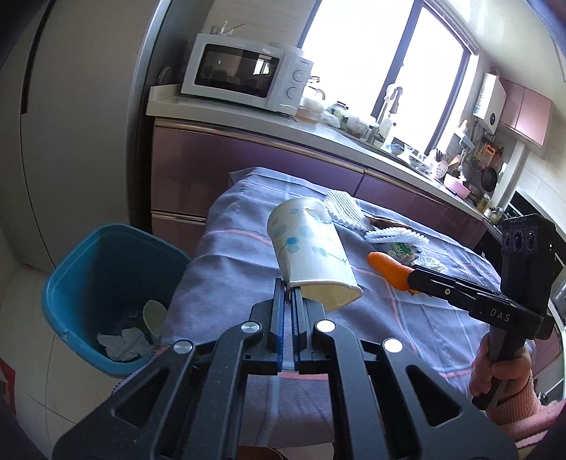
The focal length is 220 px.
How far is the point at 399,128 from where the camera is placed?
1.388 meters

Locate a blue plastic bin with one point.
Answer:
(88, 269)

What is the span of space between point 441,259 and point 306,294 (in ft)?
1.598

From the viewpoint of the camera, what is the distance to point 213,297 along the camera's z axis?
0.185m

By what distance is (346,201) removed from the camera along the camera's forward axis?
41.0cm

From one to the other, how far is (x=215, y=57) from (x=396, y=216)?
2.536 ft

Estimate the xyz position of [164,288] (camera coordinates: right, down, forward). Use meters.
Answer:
(-0.197, 0.097, 0.310)

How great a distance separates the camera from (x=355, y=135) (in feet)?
3.755

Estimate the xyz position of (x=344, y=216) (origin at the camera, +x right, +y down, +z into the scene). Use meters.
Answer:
(0.102, -0.023, 0.369)

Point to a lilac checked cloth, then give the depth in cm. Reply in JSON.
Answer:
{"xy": [407, 318], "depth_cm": 24.3}

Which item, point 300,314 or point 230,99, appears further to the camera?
point 230,99

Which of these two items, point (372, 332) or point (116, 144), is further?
point (116, 144)

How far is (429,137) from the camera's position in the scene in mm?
1480

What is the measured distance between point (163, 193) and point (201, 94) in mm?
377

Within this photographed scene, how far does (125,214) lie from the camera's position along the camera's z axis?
1.771 feet

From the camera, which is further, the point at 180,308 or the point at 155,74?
the point at 155,74

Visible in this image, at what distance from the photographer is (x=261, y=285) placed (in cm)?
21.4

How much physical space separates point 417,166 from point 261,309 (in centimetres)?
158.0

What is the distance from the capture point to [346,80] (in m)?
1.100
